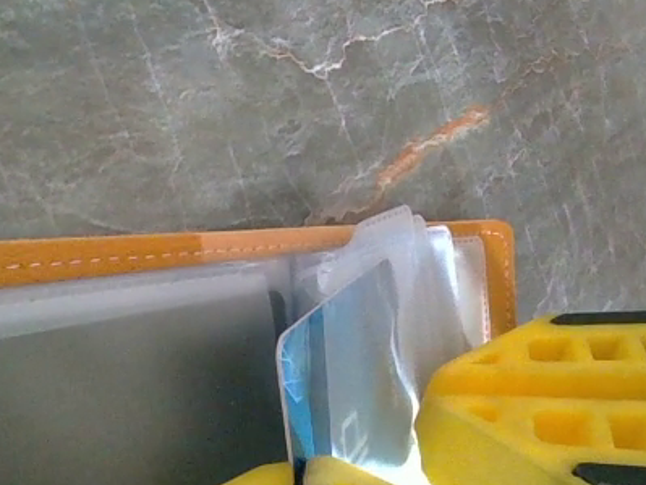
Work out how far the grey marbled tabletop at column 279, row 31 is from point column 80, row 408. 8.3 centimeters
From the camera's point of view, is the grey marbled tabletop at column 279, row 31 or point column 455, row 126 farther away? point column 455, row 126
How far does the camera sit from point column 80, row 408? 9.6 centimeters
Work out how far point column 413, row 7 is from the camera's viewpoint. 16.2 centimeters
Between point column 311, row 12 and point column 93, row 257, what's closest to the camera? point column 93, row 257
Can you tell how far point column 188, row 291 is from the camera? 11.1 centimeters
Estimate how far from the lens point column 232, row 207 is. 12.1 centimeters
Give an estimate of the distance between point column 455, row 126 and point column 188, row 291. 9.4 centimeters
